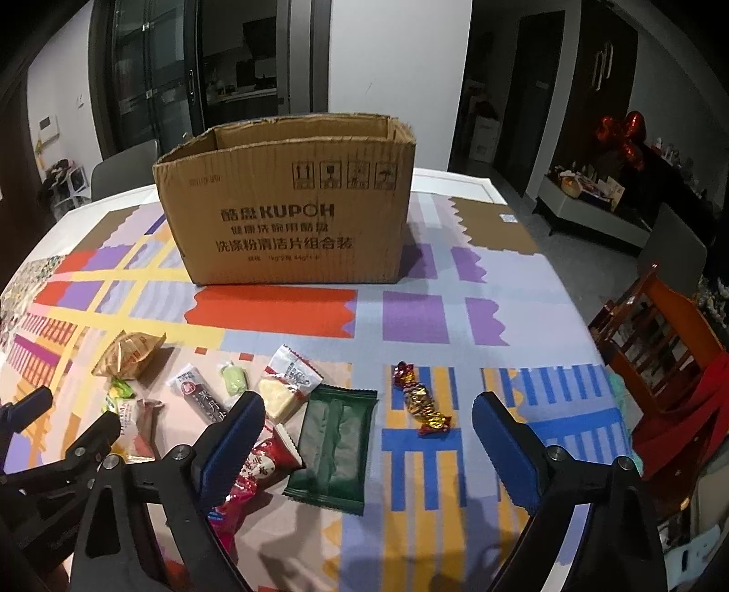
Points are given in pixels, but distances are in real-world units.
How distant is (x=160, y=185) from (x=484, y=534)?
389mm

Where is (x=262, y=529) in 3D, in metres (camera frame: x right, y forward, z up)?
(-0.073, 0.141, -0.149)

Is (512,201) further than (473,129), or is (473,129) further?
(473,129)

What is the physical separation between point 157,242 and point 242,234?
25.6cm

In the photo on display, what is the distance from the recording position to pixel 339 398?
207 mm

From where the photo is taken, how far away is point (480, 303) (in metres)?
0.290

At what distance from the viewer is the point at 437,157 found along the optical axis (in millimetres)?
1204

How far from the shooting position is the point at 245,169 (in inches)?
7.40

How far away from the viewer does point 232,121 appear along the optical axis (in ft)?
8.224

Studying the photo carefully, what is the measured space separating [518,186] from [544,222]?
64.0 cm

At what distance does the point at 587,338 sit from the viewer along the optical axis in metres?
0.262

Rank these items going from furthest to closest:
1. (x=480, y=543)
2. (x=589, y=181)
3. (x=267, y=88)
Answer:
1. (x=267, y=88)
2. (x=589, y=181)
3. (x=480, y=543)

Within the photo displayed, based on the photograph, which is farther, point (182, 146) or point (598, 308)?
point (598, 308)

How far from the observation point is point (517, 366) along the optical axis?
23.8 centimetres

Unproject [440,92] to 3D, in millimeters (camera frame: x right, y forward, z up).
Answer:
(325, 947, 998)

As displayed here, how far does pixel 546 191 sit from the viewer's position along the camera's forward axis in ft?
6.024

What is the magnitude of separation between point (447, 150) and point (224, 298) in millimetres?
1307
